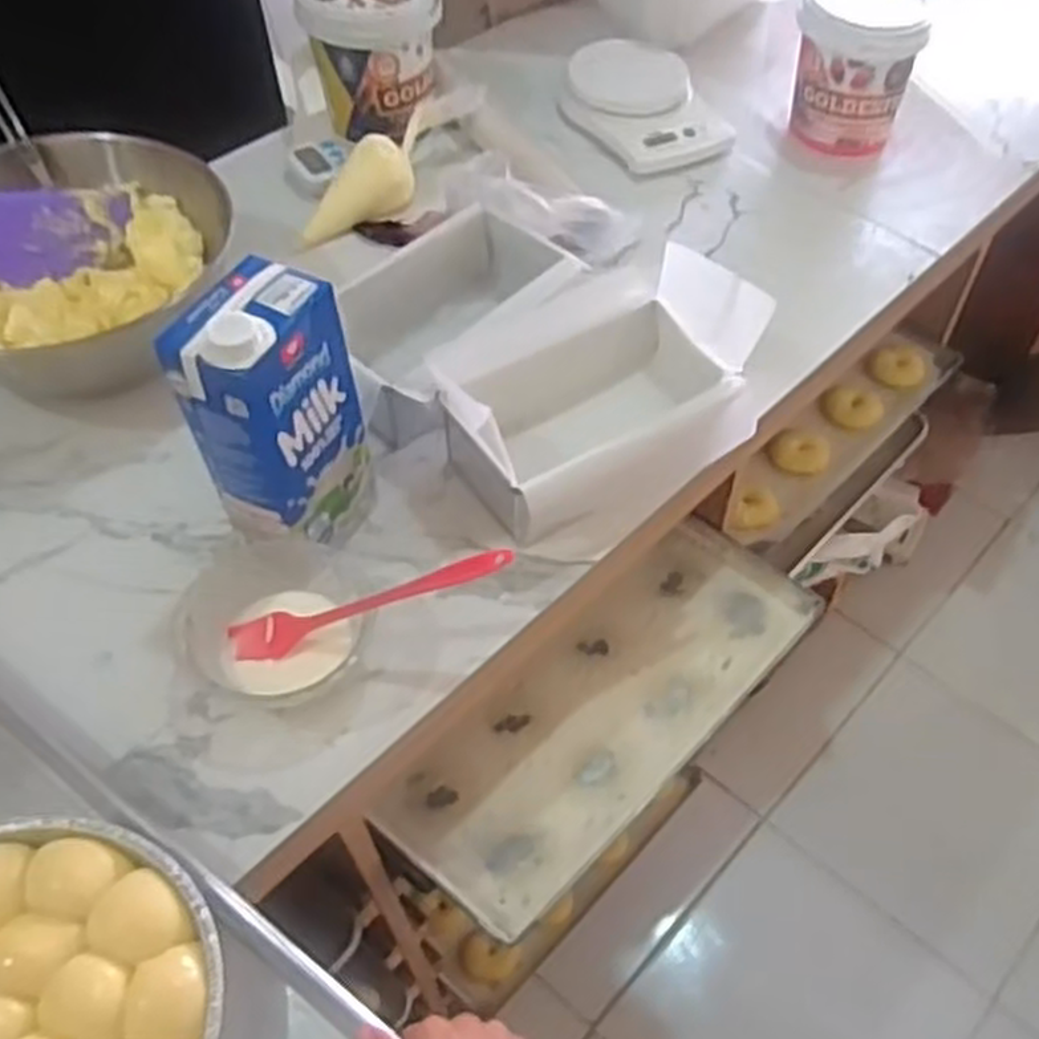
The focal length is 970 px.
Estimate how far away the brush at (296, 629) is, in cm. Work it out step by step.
Opposite edges: (229, 643), (512, 562)
Physical size across the view ≈ 19.2 cm
Size in pixels = √((512 − 229)² + (643 − 562)²) = 294 px
Distance = focal length × physical size / size in pixels = 970 × 19.2 / 294 = 63.3 cm
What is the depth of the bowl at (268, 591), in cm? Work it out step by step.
Opposite edges: (176, 619), (365, 621)
Physical size across the view ≈ 12.5 cm
Size in pixels = √((365 − 176)² + (621 − 619)²) = 189 px
Distance = focal length × physical size / size in pixels = 970 × 12.5 / 189 = 64.2 cm
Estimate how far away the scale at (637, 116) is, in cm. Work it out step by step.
Opposite edges: (591, 43), (683, 170)
Physical size across the view ≈ 16.3 cm
Size in pixels = √((683 − 591)² + (170 − 43)²) = 157 px
Distance = focal length × physical size / size in pixels = 970 × 16.3 / 157 = 100.7 cm
